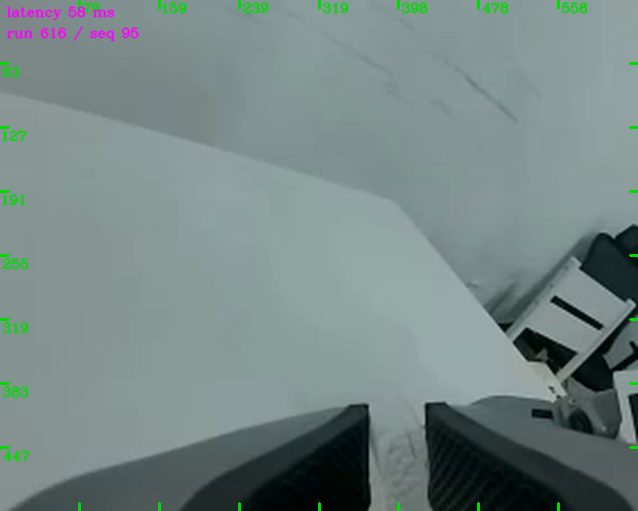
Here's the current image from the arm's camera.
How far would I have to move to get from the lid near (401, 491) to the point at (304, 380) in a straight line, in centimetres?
11 centimetres
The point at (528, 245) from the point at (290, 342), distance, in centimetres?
151 centimetres
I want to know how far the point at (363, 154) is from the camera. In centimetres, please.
82 centimetres
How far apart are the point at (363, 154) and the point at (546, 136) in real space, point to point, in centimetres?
70 centimetres
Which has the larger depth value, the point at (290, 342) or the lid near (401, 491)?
the point at (290, 342)
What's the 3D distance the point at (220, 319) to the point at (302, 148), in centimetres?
57 centimetres
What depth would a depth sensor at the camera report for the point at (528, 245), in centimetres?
141 centimetres
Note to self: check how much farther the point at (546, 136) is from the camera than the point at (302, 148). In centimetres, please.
21 centimetres
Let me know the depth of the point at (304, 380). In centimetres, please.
26 centimetres
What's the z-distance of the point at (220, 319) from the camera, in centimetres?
27 centimetres
